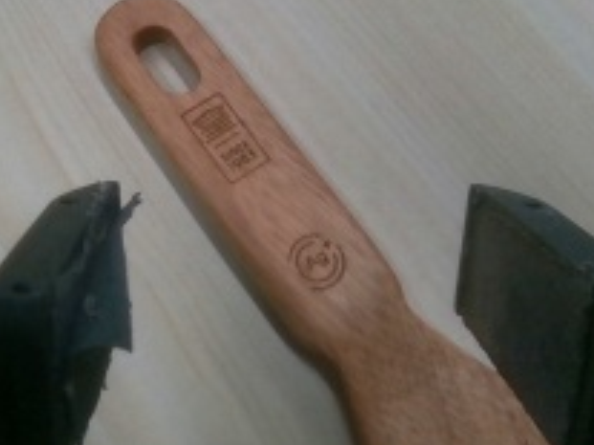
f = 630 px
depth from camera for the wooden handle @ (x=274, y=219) 5.4 inches.
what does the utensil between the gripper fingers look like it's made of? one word wood
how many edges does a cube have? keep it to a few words 12 edges
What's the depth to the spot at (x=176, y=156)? 5.5 inches.
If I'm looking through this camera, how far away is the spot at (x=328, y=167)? 5.9 inches.
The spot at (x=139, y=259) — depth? 5.5 inches.
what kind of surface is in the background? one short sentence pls It's a pale, light-coloured surface with a faint wood-like grain.
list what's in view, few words utensil with a slotted handle, two dark gripper fingers, pale surface
